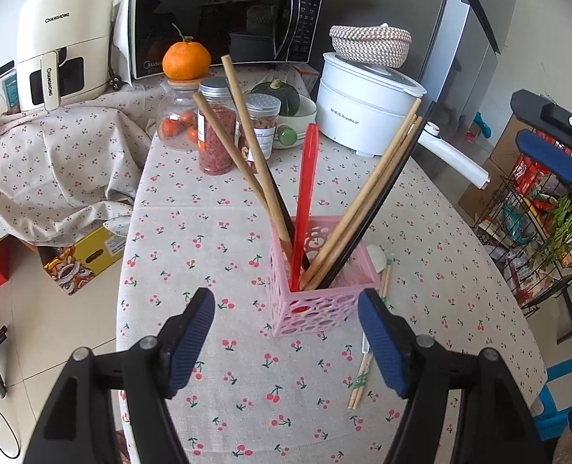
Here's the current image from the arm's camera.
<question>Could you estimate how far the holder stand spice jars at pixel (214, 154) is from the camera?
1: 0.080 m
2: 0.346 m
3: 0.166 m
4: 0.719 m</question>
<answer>2</answer>
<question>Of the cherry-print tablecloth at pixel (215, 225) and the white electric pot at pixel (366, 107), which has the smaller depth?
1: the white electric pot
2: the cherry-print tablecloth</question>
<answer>2</answer>
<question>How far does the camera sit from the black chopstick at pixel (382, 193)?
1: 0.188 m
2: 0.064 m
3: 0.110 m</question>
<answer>1</answer>
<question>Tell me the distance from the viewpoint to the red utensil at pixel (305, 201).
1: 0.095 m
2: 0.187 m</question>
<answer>2</answer>
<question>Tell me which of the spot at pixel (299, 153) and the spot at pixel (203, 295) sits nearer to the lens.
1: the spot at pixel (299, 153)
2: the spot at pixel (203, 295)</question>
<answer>2</answer>
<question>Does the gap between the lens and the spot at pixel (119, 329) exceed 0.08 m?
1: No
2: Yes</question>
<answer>2</answer>
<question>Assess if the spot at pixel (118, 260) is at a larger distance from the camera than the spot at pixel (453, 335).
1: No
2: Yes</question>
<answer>2</answer>
